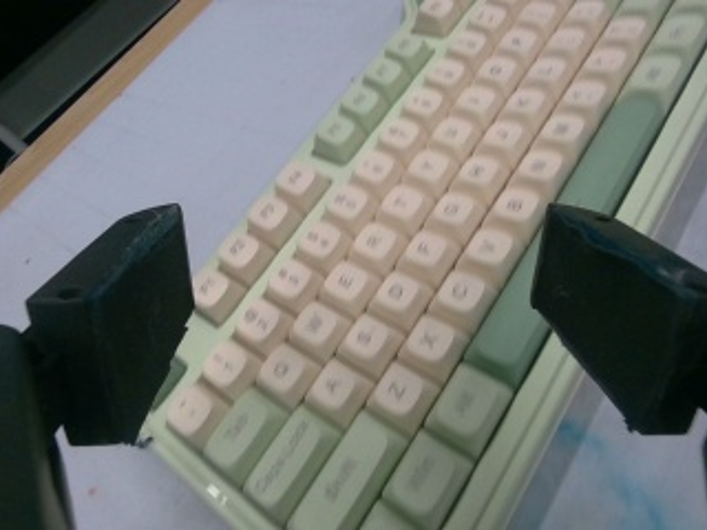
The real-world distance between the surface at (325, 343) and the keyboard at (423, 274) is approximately 4.0 cm.
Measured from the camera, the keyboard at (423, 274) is 16.5 cm away.
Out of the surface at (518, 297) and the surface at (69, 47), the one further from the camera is the surface at (69, 47).
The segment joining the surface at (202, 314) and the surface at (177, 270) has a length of 9.4 cm.
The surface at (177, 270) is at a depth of 9.7 cm.
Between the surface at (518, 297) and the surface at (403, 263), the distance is 4.0 cm.
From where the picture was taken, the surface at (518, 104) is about 19.1 cm away.
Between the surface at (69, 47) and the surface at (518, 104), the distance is 165.0 cm.
